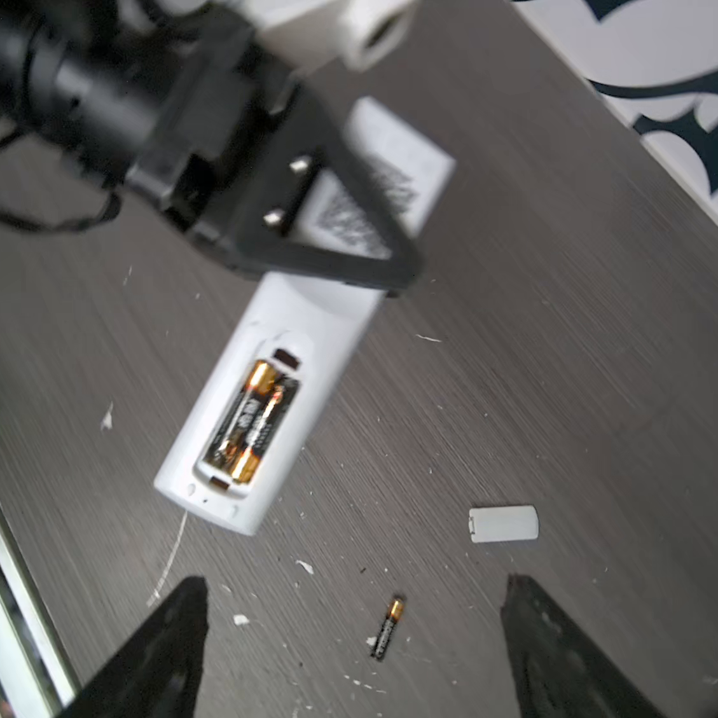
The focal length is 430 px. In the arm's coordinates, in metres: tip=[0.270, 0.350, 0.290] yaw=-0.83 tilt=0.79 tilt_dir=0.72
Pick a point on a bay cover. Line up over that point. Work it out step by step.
Bay cover: pixel (503, 524)
Where the gripper would land: (351, 531)
Gap right in the picture: about 0.129 m
Gap up in the picture: about 0.004 m
Picture right, in the arm's axes = (cos(yaw), sin(yaw)) = (cos(-0.83), sin(-0.83)) = (0.675, -0.738)
Picture up, in the arm's axes = (-sin(yaw), cos(yaw)) = (0.738, 0.675)
Move = gap right * picture right + gap up * picture up = 0.129 * (0.675, -0.738) + 0.004 * (0.738, 0.675) = (0.090, -0.093) m
Goal = tip + move = (0.270, 0.350) + (0.090, -0.093) = (0.360, 0.257) m
Length of the move = sqrt(0.090^2 + (-0.093)^2) = 0.129 m
Lined up to begin with (within 0.02 m)? 0.129 >= 0.02, so no
